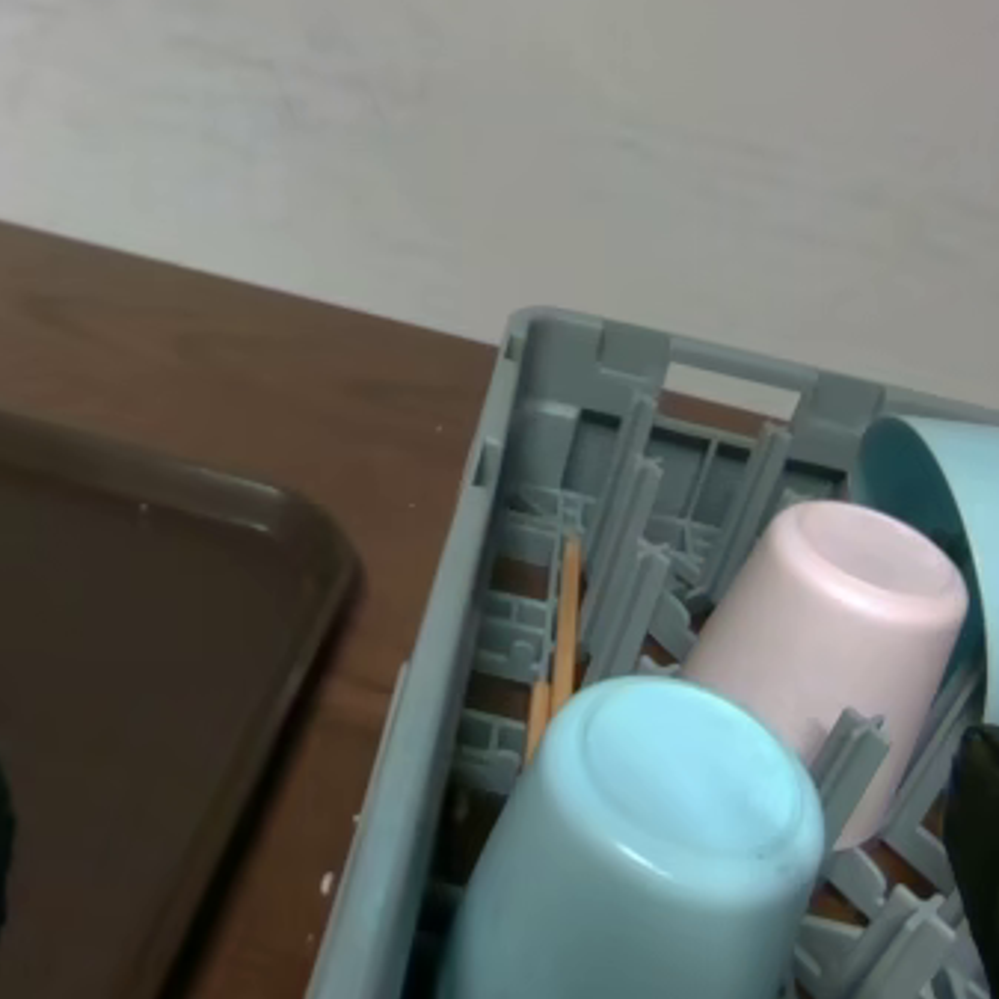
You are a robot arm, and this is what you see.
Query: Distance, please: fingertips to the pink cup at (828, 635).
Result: 0.191 metres
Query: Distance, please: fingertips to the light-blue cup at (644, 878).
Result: 0.090 metres
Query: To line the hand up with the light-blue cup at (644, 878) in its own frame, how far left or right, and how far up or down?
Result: right by 0.034 metres, then down by 0.065 metres
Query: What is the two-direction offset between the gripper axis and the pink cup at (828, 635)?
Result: right by 0.099 metres, then down by 0.077 metres
